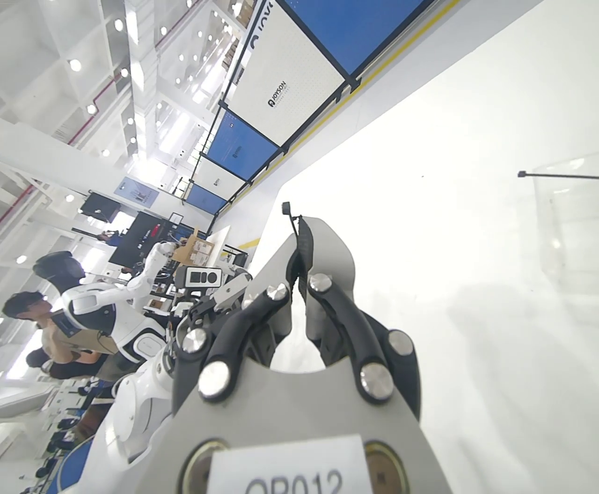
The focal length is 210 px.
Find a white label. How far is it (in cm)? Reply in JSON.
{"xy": [331, 465], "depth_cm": 4.4}
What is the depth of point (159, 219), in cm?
400.0
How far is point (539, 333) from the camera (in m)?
0.161
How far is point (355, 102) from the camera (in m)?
2.016
